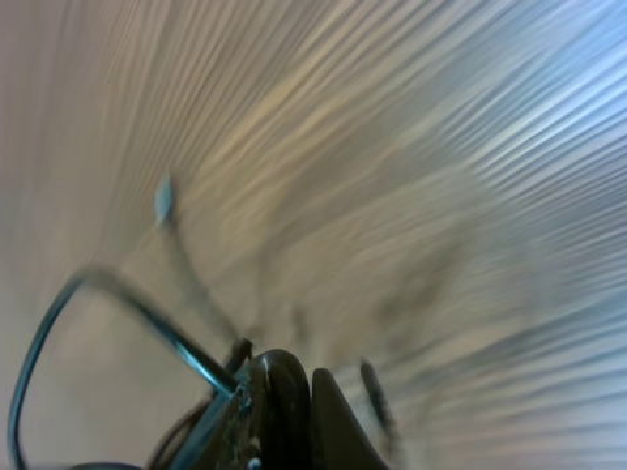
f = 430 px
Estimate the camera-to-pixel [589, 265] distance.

about 16.1 centimetres

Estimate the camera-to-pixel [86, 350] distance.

about 66.4 centimetres

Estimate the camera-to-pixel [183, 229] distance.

about 34.7 centimetres

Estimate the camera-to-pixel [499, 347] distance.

about 19.5 centimetres

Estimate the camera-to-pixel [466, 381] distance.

about 21.2 centimetres

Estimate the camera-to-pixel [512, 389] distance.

about 19.7 centimetres

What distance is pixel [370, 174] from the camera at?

about 21.2 centimetres

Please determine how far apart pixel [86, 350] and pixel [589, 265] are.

about 70.7 centimetres

